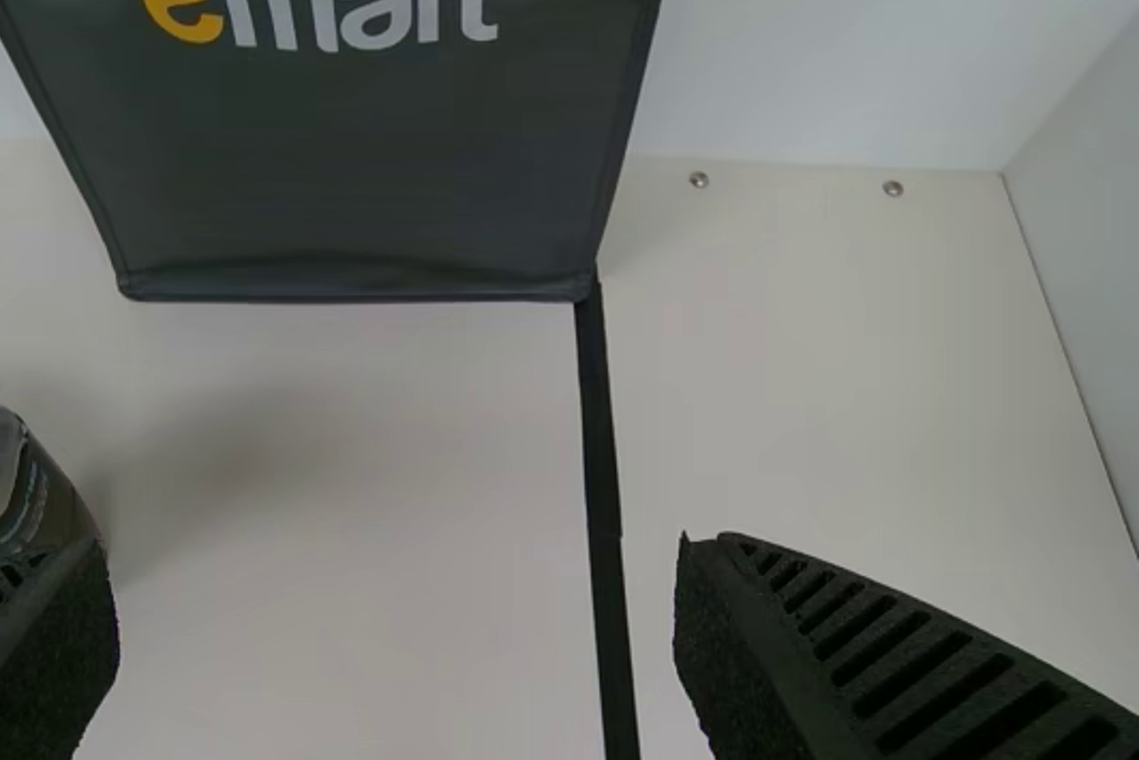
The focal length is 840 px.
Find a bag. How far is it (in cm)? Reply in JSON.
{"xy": [266, 144], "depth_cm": 41.4}
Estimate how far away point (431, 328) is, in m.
0.525
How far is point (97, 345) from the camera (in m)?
0.510
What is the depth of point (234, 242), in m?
0.484
